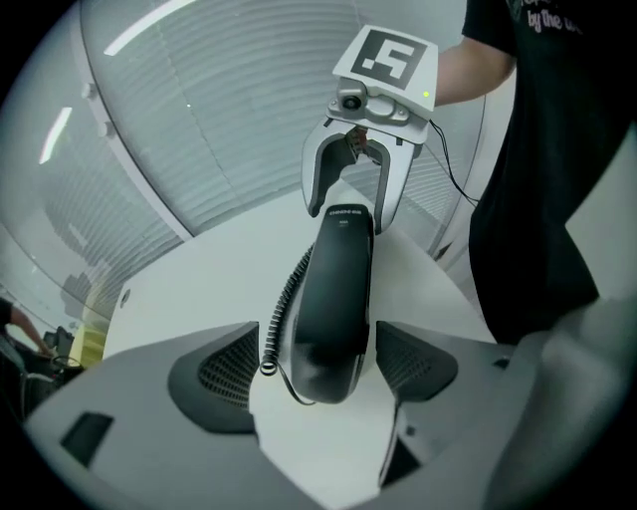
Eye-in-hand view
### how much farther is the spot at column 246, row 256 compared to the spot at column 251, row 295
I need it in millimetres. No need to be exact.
41

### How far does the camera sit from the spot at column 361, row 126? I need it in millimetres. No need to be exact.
117

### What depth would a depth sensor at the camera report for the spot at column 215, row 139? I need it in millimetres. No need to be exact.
219

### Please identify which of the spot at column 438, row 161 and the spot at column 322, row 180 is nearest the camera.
spot at column 322, row 180

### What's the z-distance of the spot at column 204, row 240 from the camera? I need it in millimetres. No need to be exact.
283

